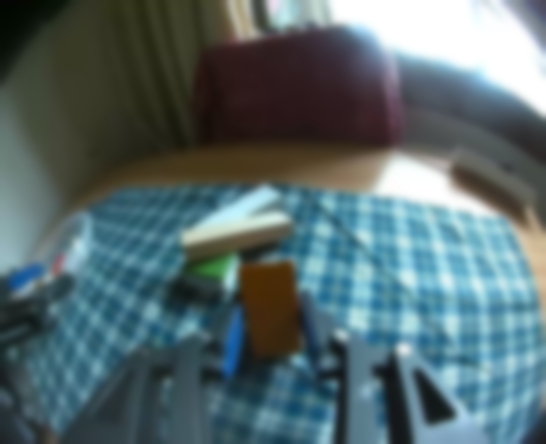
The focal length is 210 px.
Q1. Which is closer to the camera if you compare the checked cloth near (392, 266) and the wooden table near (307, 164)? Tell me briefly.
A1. The checked cloth is the nearer one.

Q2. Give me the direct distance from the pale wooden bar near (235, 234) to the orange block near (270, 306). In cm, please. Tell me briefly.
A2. 6.5 centimeters

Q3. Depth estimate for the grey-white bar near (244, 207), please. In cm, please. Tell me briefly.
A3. Depth: 20.1 centimeters.

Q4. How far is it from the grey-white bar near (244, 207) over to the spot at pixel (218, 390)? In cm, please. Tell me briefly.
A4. It's about 15.8 centimeters.

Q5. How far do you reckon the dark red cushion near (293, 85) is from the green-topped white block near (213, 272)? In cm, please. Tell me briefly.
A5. Somewhere around 35.4 centimeters.

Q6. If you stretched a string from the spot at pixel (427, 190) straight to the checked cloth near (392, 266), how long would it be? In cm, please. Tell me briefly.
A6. About 13.5 centimeters.

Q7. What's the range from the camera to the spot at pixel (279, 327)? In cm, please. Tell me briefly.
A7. I'd estimate 10.8 centimeters.

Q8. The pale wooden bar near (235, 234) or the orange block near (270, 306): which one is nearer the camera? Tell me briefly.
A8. The orange block is the nearer one.

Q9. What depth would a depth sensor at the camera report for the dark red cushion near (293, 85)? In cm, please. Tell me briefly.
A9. Around 31.0 centimeters.

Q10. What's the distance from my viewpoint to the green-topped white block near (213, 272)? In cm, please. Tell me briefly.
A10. Its depth is about 14.5 centimeters.

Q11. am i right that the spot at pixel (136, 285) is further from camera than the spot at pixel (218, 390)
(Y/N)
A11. Y

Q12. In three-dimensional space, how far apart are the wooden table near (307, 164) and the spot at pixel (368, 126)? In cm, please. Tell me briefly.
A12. Close to 14.8 centimeters.

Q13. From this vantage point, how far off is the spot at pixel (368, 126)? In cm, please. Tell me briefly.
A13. 29.8 centimeters or so.

